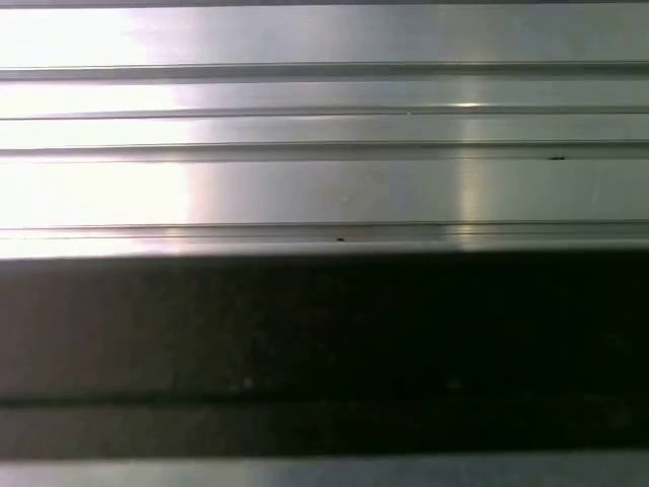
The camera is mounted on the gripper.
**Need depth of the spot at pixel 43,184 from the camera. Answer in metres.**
0.199 m

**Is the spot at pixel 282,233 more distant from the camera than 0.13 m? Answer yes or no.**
yes

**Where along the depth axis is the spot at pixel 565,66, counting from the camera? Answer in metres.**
0.197 m

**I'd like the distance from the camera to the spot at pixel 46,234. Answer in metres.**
0.206 m

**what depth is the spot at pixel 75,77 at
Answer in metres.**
0.200 m

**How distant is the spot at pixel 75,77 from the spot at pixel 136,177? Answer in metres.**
0.059 m

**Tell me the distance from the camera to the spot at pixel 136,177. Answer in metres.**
0.200 m

